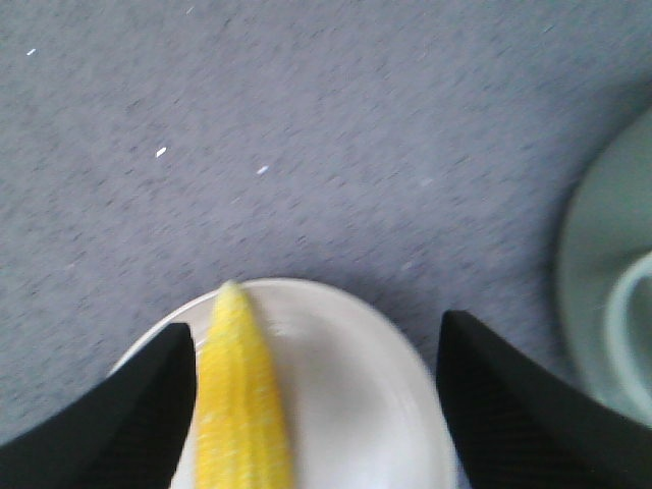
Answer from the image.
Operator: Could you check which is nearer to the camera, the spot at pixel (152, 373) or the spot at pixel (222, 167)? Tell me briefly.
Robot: The spot at pixel (152, 373), it seems.
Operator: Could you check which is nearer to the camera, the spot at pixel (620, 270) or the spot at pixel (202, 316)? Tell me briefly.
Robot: The spot at pixel (620, 270), it seems.
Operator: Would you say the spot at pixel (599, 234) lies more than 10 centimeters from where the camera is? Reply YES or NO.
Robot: YES
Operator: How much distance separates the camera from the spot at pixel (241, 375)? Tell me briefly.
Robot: 26.0 centimeters, roughly.
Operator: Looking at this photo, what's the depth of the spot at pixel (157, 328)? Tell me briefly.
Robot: The camera is 28.5 centimeters from the spot at pixel (157, 328).
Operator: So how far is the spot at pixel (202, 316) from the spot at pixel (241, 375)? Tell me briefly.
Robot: About 4.6 centimeters apart.
